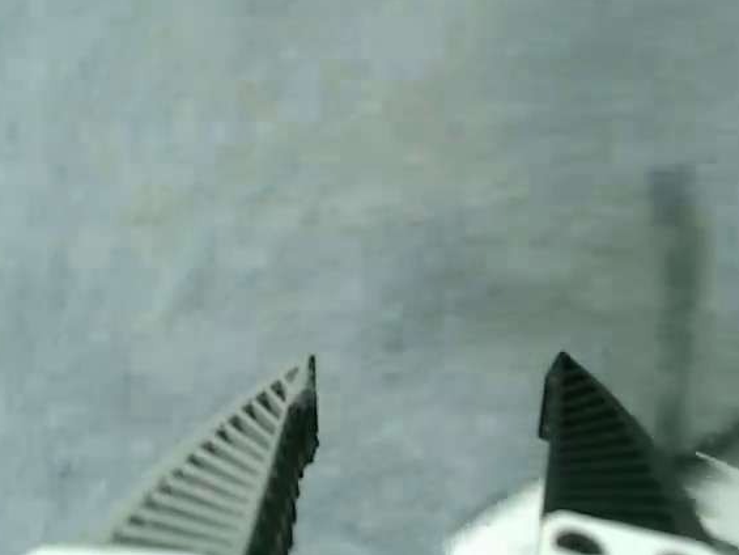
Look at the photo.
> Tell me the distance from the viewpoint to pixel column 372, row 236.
208mm.
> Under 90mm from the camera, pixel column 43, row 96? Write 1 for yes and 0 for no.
0
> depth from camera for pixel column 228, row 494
87mm.
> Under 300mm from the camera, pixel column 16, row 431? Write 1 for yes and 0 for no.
1
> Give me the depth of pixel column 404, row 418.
204mm.
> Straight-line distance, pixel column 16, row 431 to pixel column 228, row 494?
156mm.
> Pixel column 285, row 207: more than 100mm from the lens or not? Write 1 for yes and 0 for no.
1
